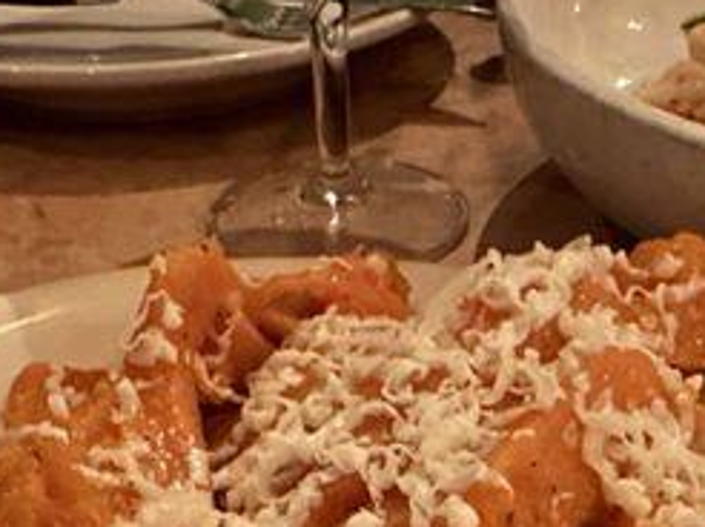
I'd like to know the distance between the wine glass base @ column 342, row 213 and the grated white cheese @ column 422, row 436. (in inches) Just the number. Answer: 9.0
How far is the grated white cheese @ column 422, row 436 from me, looking through this camera, in inches? Just the number. Answer: 17.3
I'm wondering how far the spot at pixel column 47, row 67 is from the spot at pixel column 497, row 170. (in inches) Just the number. Answer: 5.1
